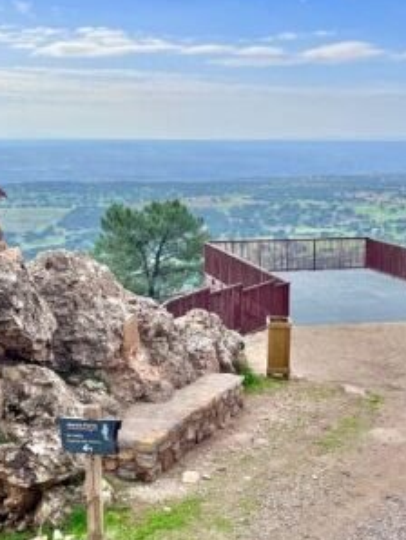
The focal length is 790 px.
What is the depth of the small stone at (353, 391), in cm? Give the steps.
Edges: (342, 387), (368, 394)
Actual size ≈ 42.1 cm
Size in the image = sqrt((368 - 342)^2 + (394 - 387)^2) = 27 px
Depth = focal length * actual size / size in the image = 790 * 42.1 / 27 = 1231.8 cm
